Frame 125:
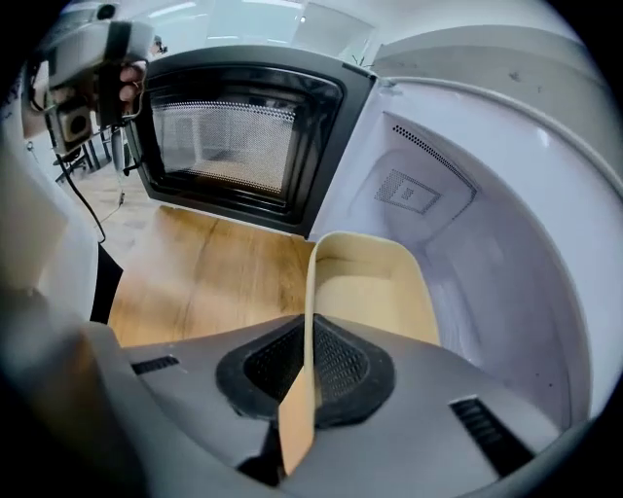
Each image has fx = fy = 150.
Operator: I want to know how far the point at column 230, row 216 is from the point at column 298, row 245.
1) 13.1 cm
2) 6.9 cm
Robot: 1
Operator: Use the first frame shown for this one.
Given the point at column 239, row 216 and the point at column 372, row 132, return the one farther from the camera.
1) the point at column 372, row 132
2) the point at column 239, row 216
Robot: 2
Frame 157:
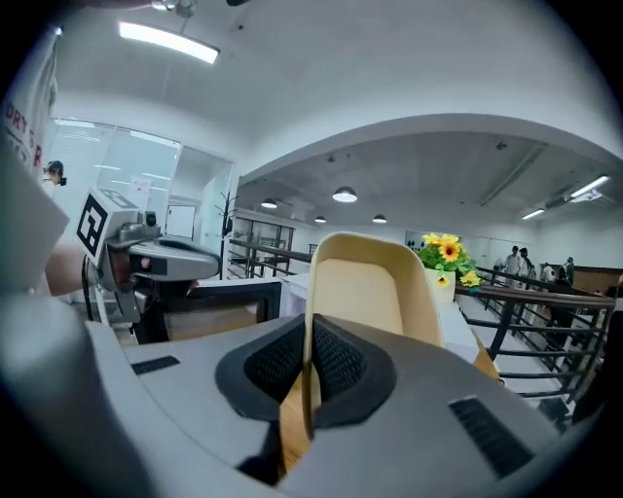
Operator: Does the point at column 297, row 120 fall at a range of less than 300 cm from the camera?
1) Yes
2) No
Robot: 1
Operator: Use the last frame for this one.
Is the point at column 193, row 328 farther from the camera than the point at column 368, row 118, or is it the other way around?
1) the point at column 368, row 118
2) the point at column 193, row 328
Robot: 1
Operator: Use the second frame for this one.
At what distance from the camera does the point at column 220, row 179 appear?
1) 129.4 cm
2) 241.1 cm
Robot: 2
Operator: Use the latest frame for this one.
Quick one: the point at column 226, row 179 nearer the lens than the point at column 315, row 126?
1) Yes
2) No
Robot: 2
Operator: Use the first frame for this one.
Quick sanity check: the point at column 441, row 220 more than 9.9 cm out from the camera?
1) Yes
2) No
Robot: 1
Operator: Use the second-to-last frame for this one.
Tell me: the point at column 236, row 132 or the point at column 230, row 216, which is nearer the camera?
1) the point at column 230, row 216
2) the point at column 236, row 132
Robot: 2
